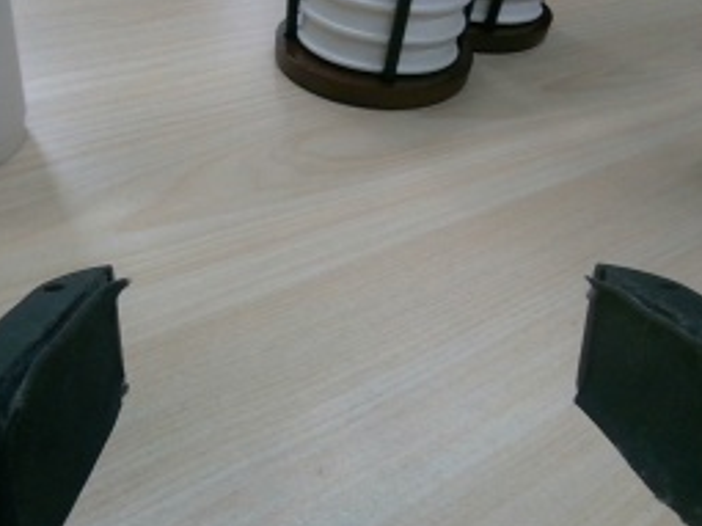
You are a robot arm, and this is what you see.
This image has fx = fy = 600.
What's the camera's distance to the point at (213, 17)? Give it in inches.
roughly 14.0 in
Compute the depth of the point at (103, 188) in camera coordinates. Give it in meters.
roughly 0.227 m
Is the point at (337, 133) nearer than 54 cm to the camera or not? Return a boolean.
true
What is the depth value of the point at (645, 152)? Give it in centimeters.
roughly 29.8 cm
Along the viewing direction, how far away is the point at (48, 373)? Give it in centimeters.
roughly 7.1 cm
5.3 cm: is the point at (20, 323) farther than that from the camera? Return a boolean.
true
